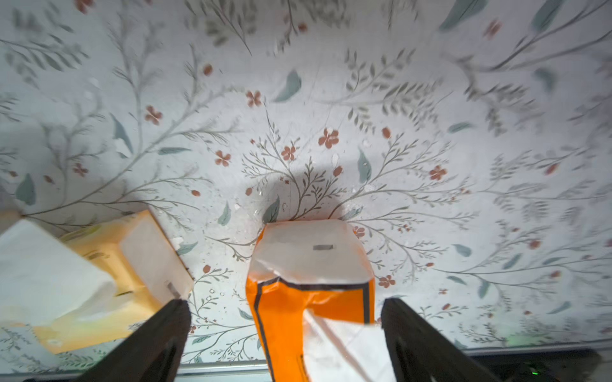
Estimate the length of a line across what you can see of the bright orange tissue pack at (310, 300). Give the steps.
Physical size ≈ 8.6 cm
Opposite edges: (249, 303), (374, 297)
Size in pixels = sqrt((374 - 249)^2 + (303 - 297)^2) = 125 px
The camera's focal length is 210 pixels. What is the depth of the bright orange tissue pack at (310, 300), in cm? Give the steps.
Distance from the camera = focal length * physical size / size in pixels = 210 * 8.6 / 125 = 14.4 cm
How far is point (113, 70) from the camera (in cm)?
16.2
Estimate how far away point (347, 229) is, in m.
0.19
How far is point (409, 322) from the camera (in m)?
0.08
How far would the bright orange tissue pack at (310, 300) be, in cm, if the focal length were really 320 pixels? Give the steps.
Distance from the camera = focal length * physical size / size in pixels = 320 * 8.6 / 125 = 22.0 cm
